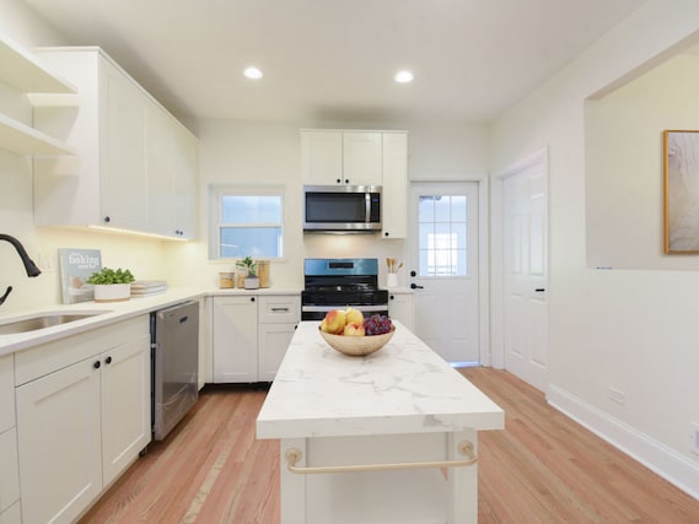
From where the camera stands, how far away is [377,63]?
232 centimetres

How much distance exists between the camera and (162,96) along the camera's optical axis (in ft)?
9.06

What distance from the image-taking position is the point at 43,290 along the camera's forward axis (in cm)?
179

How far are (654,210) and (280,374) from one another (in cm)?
277

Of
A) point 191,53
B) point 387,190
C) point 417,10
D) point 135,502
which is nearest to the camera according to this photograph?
point 135,502

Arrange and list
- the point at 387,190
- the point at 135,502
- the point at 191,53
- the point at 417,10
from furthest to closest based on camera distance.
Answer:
1. the point at 387,190
2. the point at 191,53
3. the point at 417,10
4. the point at 135,502

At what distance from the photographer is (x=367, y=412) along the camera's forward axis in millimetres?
671

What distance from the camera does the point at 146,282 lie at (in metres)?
2.41

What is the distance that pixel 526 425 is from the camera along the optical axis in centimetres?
223

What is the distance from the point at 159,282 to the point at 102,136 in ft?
3.85

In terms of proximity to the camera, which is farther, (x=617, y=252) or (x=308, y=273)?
(x=308, y=273)

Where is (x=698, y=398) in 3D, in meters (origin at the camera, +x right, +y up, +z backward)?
(1.72, -0.67, -1.60)

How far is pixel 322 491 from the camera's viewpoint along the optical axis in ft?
2.94

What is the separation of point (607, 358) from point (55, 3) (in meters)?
3.93

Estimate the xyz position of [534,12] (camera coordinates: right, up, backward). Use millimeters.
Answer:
(1083, 1460, -1875)

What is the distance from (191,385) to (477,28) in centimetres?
310

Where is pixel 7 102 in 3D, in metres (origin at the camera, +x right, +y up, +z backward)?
(-1.75, 0.82, -1.59)

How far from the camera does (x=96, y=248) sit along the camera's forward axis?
219cm

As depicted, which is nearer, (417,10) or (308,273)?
(417,10)

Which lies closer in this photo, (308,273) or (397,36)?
(397,36)

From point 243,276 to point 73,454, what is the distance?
1.91 meters

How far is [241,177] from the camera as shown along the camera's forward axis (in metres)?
3.23

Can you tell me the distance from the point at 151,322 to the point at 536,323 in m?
3.04
